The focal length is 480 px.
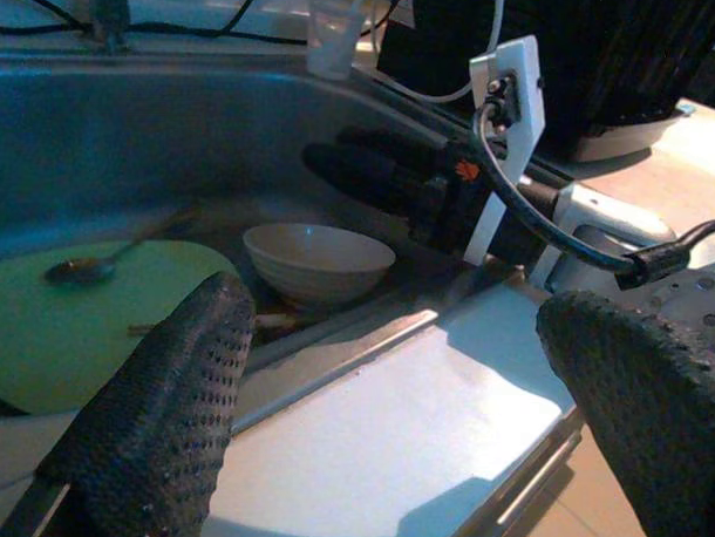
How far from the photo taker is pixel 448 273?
271mm

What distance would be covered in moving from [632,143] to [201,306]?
1.953ft

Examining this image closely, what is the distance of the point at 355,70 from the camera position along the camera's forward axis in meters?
0.580

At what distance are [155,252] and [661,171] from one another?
57.1 cm

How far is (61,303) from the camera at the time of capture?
0.394m

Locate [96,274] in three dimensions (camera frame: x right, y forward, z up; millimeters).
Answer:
(-240, 427, -6)

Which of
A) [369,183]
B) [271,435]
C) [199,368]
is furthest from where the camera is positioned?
[369,183]

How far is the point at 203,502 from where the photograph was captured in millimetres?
72

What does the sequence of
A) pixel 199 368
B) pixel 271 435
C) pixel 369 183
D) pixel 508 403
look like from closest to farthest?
1. pixel 199 368
2. pixel 271 435
3. pixel 508 403
4. pixel 369 183

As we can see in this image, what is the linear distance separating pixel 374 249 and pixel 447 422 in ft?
1.157

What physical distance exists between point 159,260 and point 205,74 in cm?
19.7

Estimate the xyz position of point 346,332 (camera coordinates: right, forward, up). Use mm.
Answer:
(-5, 218, -30)

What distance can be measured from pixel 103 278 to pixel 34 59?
0.195m

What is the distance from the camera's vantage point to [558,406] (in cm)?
21.8

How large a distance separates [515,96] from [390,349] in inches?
5.10

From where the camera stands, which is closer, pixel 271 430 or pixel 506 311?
pixel 271 430

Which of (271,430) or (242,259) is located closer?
(271,430)

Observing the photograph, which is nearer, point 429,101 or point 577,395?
point 577,395

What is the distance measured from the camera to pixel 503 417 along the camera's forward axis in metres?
0.204

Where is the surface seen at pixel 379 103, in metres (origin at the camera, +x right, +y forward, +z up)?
(0.024, 0.522, 0.183)

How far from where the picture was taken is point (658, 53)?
486 mm

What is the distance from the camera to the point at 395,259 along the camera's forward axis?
521 mm

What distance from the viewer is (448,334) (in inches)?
9.30
